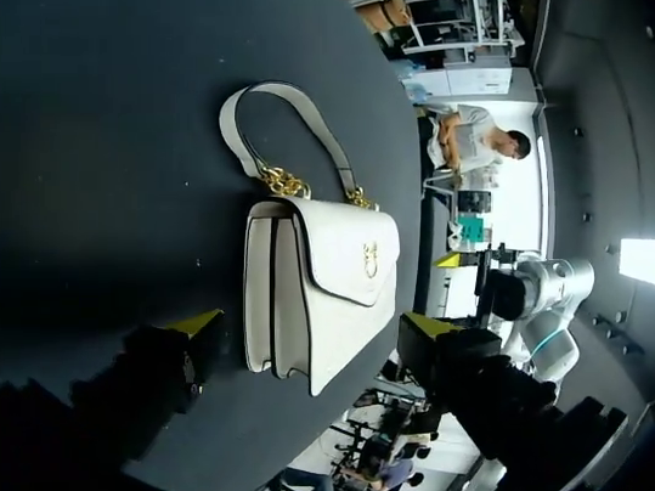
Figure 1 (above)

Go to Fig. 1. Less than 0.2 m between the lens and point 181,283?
Yep
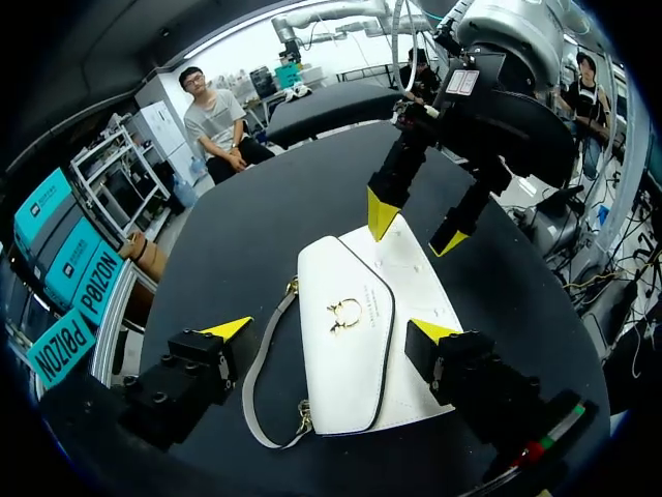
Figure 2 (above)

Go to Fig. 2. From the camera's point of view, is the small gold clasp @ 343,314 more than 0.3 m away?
Nope
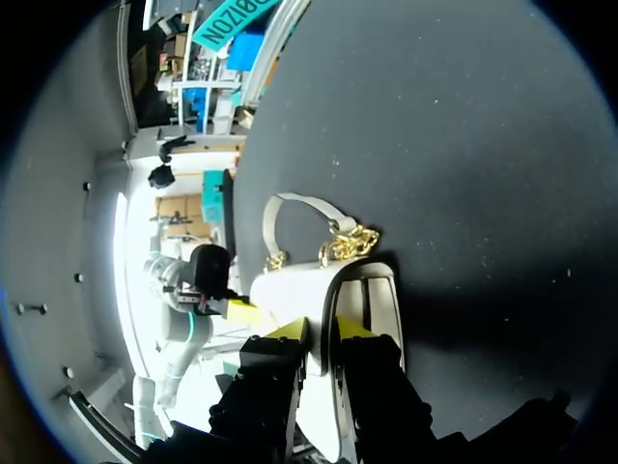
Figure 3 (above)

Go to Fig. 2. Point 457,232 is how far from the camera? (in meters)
Around 0.189 m.
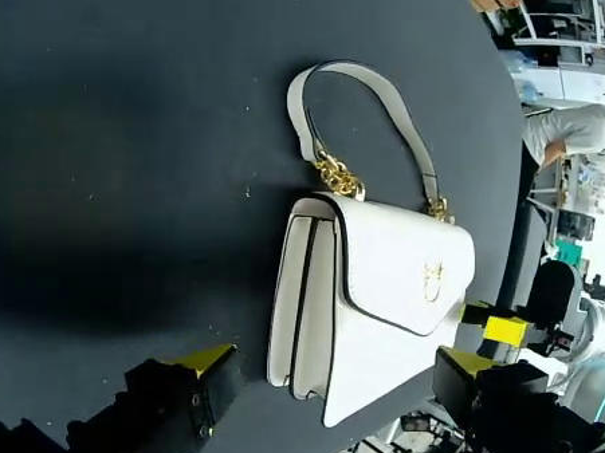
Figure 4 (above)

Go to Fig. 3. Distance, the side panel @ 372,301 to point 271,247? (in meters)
Just about 0.206 m.
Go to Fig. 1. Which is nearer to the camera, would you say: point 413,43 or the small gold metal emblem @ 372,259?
That's the small gold metal emblem @ 372,259.
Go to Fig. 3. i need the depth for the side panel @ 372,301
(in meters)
Estimated at 0.110 m.
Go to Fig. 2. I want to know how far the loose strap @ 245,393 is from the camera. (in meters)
0.187 m from the camera.
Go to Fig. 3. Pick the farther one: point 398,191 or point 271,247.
Point 271,247 is further away.
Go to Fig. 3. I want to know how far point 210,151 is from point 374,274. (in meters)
Looks like 3.635 m.
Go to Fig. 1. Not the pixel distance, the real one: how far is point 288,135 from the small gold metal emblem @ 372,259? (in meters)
Best guess: 0.133 m.
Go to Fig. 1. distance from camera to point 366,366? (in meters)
About 0.432 m from the camera.
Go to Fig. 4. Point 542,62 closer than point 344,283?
Nope
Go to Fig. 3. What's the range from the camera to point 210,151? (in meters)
Its depth is about 2.839 m.
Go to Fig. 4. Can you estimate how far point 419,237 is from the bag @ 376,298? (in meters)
Around 0.060 m, point to point.
